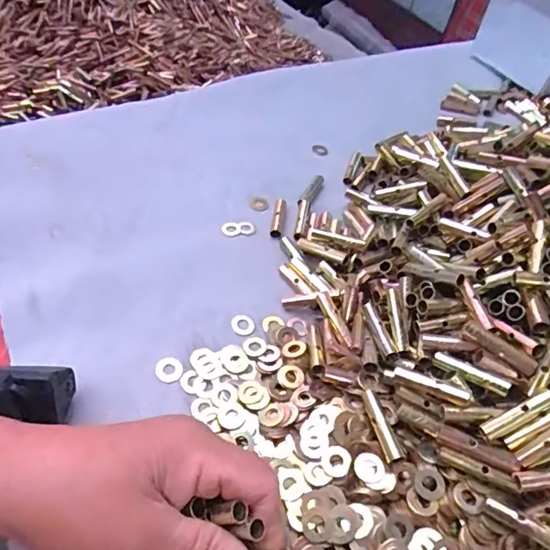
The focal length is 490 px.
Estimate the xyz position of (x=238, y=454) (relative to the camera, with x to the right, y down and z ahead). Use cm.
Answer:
(-1.7, 8.4, 23.0)

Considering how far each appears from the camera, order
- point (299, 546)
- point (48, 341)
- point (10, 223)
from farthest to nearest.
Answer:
point (10, 223) → point (48, 341) → point (299, 546)

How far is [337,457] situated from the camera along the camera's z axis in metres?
0.282

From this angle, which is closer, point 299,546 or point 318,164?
point 299,546

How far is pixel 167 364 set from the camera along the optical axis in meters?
0.319

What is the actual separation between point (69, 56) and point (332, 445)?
85.1 cm

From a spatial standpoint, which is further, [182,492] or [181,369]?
[181,369]

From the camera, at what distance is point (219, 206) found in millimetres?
427

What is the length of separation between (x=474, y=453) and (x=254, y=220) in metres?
0.245

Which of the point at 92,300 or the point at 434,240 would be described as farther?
the point at 434,240

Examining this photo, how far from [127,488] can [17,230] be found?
0.248 m

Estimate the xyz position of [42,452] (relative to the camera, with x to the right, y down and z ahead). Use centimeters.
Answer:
(-9.7, 7.4, 20.7)

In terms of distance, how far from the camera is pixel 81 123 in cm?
44.8

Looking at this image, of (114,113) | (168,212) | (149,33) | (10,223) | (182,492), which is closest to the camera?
(182,492)

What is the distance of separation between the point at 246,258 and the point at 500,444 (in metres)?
0.219

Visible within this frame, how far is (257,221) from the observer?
0.421 metres

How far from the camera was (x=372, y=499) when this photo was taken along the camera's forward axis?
0.270 meters

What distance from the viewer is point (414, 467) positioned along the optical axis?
27.8cm

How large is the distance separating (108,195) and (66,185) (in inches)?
1.36

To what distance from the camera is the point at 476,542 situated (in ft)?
0.843

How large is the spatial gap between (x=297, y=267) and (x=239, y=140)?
16.8 centimetres

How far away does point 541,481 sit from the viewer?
0.835 ft

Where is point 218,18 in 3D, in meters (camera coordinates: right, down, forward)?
(-0.126, -0.569, 1.094)
